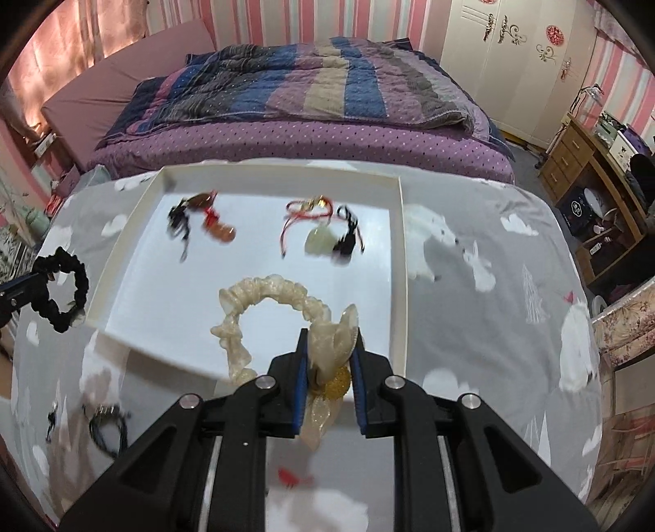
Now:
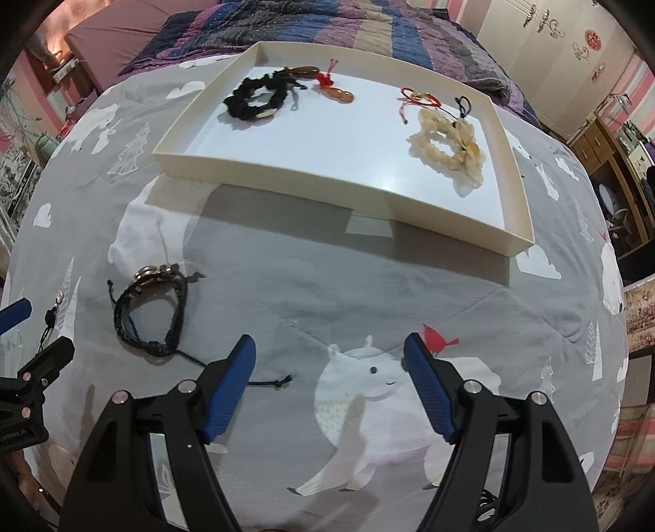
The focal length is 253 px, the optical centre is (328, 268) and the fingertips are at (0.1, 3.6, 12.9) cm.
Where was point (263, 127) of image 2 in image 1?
[159, 286]
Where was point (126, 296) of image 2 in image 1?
[93, 420]
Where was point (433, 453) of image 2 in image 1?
out of view
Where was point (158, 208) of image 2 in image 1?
[102, 355]
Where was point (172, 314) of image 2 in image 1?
[119, 438]
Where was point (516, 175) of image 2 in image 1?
[403, 305]
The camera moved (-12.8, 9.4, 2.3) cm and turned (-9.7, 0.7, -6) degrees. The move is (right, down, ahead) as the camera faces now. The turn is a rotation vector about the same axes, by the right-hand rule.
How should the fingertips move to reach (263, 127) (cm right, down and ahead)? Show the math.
Match in image 1: (159, 286)
Lens distortion: too large to triangulate
Depth ≈ 21.0 cm
Right of the camera ≈ -6.2 cm
Down from the camera ≈ -13.5 cm
From the fingertips = (right, down, depth) − fingertips = (-6.2, -13.5, 21.0) − (0.1, 3.6, 12.9) = (-6.3, -17.1, 8.1) cm
Between the fingers? no
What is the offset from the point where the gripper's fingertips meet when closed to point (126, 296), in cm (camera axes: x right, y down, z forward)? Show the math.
Match in image 1: (93, 420)
Lens distortion: too large to triangulate
Depth ≈ 14.3 cm
Right of the camera ≈ -15.0 cm
Down from the camera ≈ 2.0 cm
From the fingertips = (right, down, depth) − fingertips = (-15.0, 2.0, 14.3) − (0.1, 3.6, 12.9) = (-15.1, -1.6, 1.4) cm
Between the fingers? no
